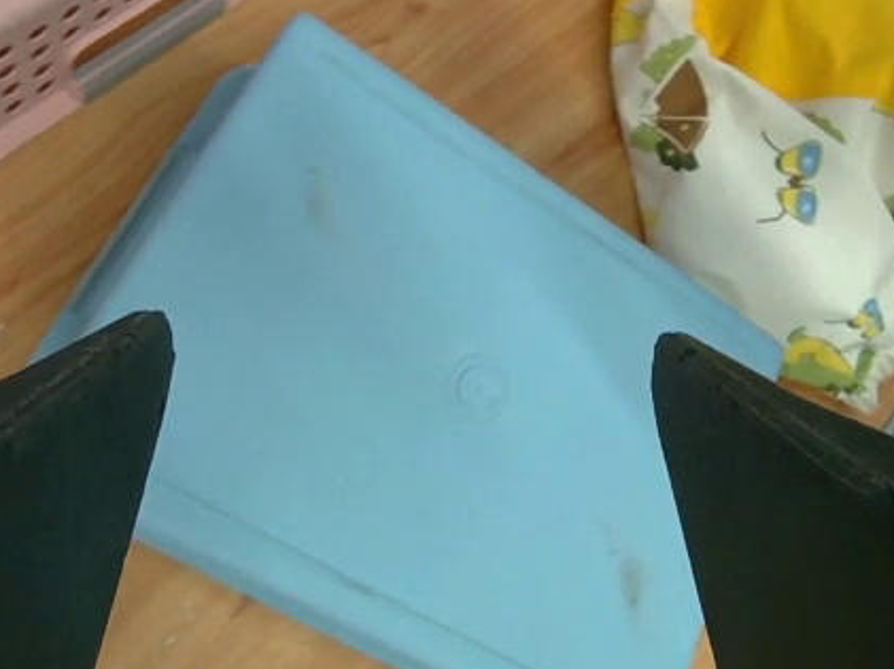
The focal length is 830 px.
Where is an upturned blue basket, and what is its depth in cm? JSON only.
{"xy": [421, 362], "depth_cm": 30.9}
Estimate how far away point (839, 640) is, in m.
0.083
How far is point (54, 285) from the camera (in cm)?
34.4
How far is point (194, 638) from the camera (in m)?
0.337
